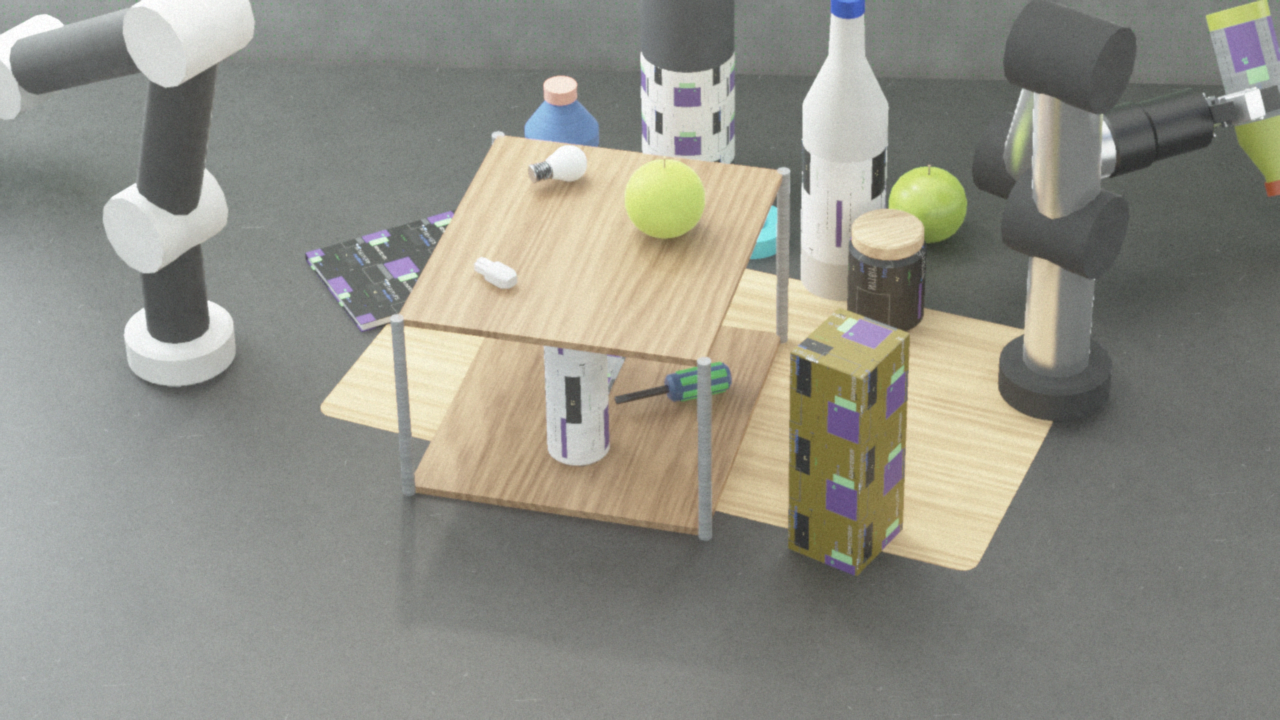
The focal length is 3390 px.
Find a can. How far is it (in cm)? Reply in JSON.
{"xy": [576, 406], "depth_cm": 286.3}
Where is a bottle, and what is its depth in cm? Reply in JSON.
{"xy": [840, 153], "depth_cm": 301.9}
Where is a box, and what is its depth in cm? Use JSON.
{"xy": [847, 440], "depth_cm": 271.6}
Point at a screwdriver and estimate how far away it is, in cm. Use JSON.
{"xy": [683, 385], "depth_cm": 296.3}
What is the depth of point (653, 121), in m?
3.19
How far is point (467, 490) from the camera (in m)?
2.88
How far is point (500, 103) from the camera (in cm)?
340.4
